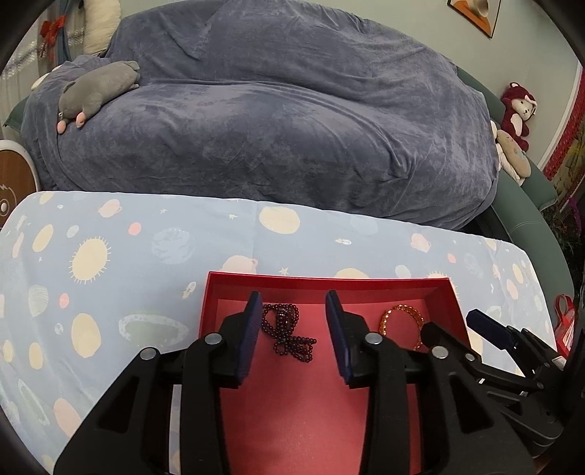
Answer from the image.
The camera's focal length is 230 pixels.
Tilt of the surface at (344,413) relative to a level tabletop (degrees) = 2
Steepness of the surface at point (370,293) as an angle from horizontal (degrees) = 89
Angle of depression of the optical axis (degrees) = 49
